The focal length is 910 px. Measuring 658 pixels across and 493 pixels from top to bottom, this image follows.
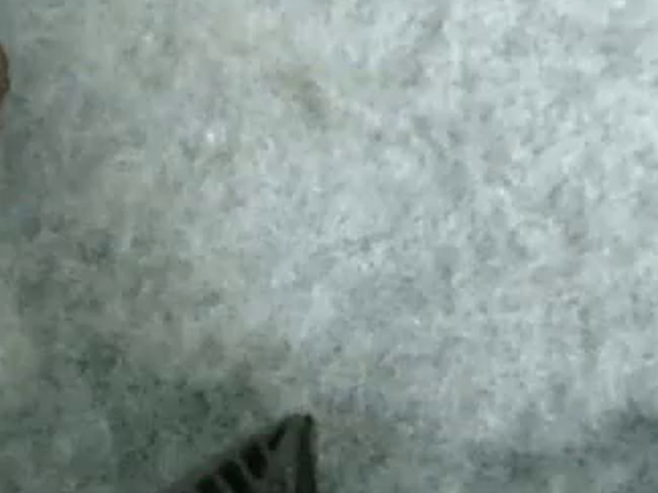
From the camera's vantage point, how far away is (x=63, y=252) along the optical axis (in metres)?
0.150

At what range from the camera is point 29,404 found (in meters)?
0.147

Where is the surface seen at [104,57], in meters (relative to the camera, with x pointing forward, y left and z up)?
(0.155, 0.037, 0.031)

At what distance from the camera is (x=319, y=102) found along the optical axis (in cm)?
14.4

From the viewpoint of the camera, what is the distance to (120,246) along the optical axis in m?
0.148

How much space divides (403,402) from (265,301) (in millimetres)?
26

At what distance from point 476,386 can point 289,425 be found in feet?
0.096

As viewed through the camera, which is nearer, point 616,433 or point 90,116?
point 616,433

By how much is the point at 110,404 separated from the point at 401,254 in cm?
5.1

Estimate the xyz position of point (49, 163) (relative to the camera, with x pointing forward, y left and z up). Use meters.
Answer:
(0.154, 0.046, 0.014)

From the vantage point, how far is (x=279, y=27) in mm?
148

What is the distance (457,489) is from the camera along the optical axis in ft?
0.423

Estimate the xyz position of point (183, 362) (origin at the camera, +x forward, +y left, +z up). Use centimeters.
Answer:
(14.2, 2.2, -1.8)

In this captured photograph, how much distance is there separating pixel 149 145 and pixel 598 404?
0.265ft

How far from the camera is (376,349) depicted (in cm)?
13.5

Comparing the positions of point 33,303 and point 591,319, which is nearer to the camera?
point 591,319

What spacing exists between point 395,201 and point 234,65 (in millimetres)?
35

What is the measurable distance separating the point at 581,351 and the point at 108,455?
0.241 feet

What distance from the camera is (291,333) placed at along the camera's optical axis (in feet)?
0.456

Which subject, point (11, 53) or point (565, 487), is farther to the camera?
point (11, 53)

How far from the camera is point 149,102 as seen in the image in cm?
15.1
